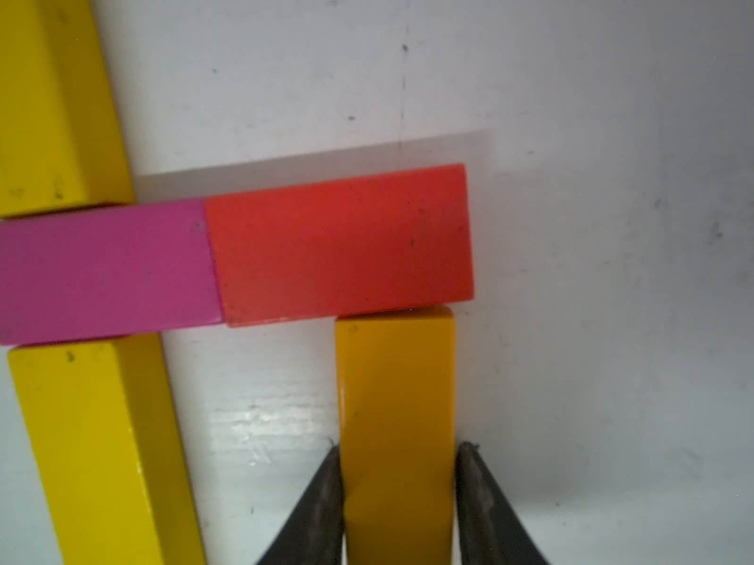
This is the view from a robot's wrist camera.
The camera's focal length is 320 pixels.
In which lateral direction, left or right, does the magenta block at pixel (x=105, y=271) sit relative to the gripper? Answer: Left
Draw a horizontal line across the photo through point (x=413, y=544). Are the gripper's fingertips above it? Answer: Yes
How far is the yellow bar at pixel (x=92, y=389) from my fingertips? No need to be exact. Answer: 0.08 meters
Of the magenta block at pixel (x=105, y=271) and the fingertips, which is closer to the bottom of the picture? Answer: The fingertips
